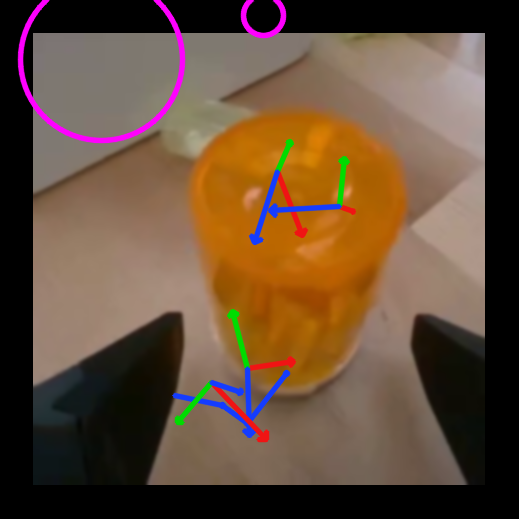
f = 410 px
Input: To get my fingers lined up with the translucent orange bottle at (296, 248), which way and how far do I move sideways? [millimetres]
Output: 5 mm left
